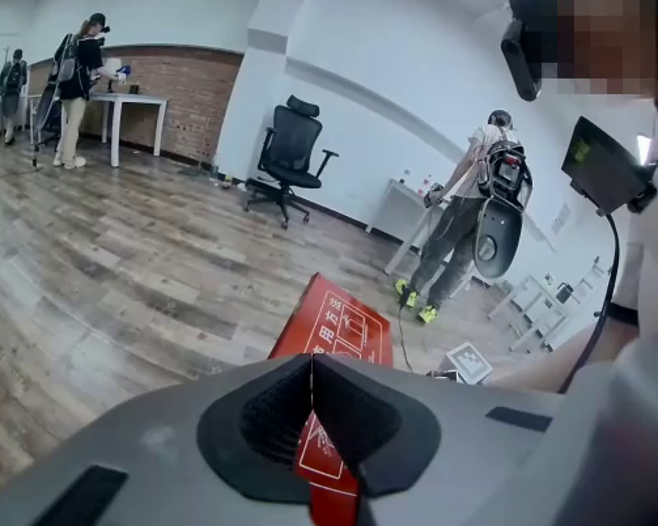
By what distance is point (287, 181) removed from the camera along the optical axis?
1.53 meters

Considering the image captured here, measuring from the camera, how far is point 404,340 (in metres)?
1.21

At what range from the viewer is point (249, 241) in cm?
131.1

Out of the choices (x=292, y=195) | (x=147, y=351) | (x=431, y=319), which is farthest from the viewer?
(x=292, y=195)

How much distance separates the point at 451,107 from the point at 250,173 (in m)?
2.41

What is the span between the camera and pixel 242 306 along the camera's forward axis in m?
0.88

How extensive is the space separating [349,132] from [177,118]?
2081 millimetres

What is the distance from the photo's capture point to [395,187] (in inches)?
85.39

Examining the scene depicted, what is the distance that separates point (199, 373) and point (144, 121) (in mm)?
3059

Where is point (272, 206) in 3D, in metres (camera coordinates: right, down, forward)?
(-0.586, -0.603, 1.983)

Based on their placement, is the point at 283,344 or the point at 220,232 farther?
the point at 220,232

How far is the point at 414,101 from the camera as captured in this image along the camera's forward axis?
1.69 m

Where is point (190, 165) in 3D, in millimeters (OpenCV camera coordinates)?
(-1701, -1221, 1962)

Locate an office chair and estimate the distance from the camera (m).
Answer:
(288,161), 1.874 m

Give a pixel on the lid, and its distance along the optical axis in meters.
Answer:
(336, 331), 0.298 meters

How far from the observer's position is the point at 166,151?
183.1 cm

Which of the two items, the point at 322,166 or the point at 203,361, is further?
the point at 322,166

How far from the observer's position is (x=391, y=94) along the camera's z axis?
165.1cm

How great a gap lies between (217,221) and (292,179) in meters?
0.68
